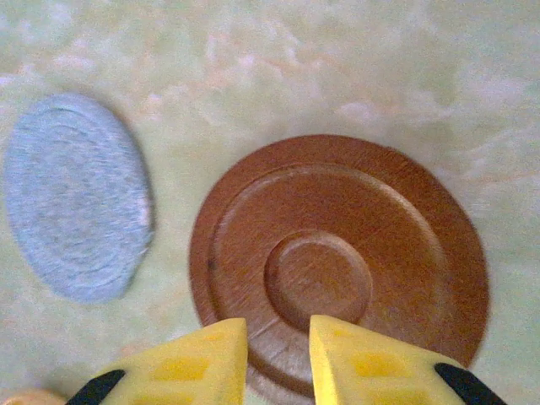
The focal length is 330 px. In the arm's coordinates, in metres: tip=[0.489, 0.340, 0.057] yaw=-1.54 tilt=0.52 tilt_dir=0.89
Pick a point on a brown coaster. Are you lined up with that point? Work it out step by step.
Brown coaster: pixel (337, 270)
Spot straight below the gripper: (313, 290)
Gap right in the image ≈ 0.009 m
Gap up in the image ≈ 0.009 m
Image right, in the arm's axes = (cos(yaw), sin(yaw)) = (cos(-1.54), sin(-1.54)) = (0.031, -1.000)
Image up, in the arm's axes = (-sin(yaw), cos(yaw)) = (1.000, 0.031)
Move = gap right × image right + gap up × image up = 0.009 × (0.031, -1.000) + 0.009 × (1.000, 0.031) = (0.009, -0.009) m
Goal = tip + move = (0.489, 0.340) + (0.009, -0.009) = (0.498, 0.331) m
Distance to move = √(0.009² + (-0.009)²) = 0.013 m
Lined up (within 0.02 m)? 0.013 < 0.02, so yes
